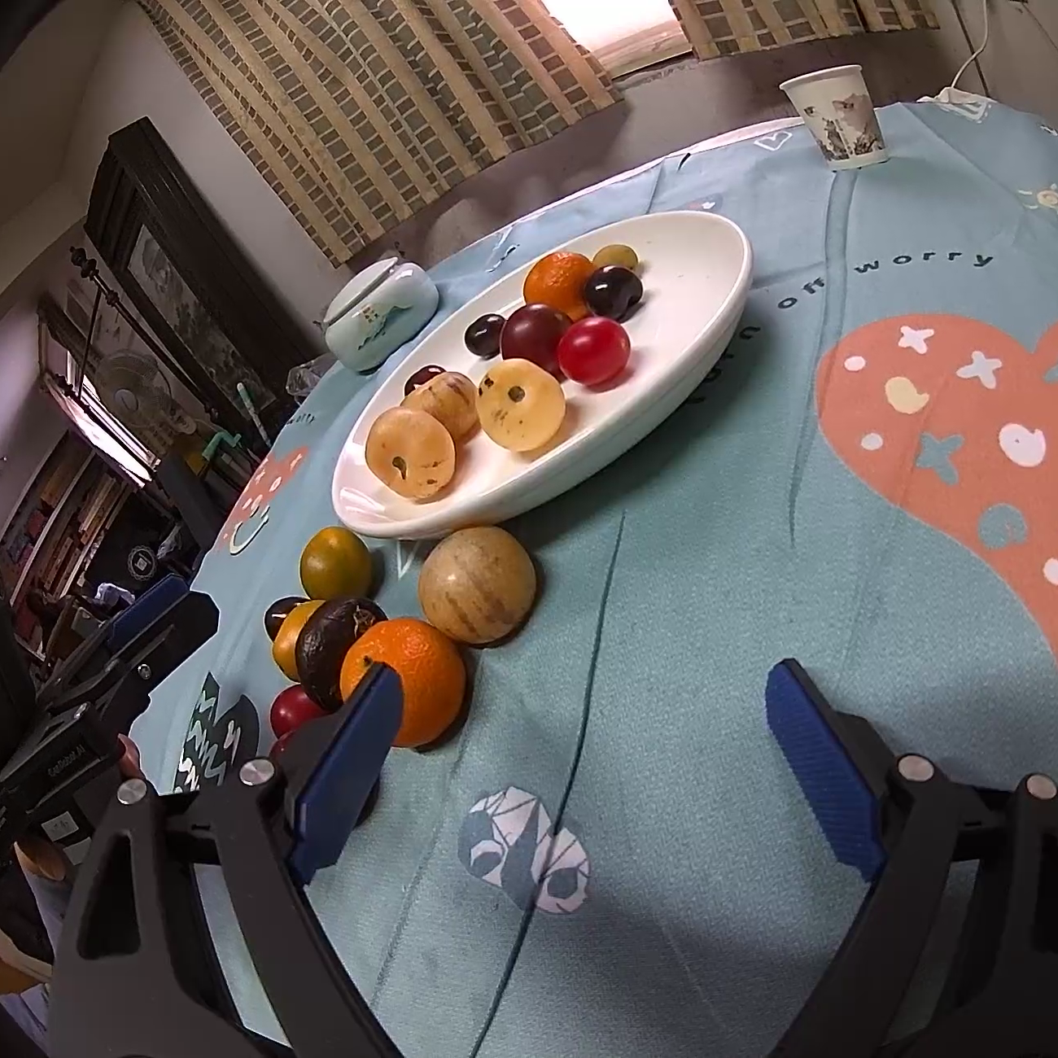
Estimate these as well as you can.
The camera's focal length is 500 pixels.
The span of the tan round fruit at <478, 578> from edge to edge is 3.8 cm.
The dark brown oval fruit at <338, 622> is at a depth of 16.6 cm.
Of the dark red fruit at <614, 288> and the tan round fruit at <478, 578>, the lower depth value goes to the tan round fruit.
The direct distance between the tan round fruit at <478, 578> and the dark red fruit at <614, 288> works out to 17.3 cm.
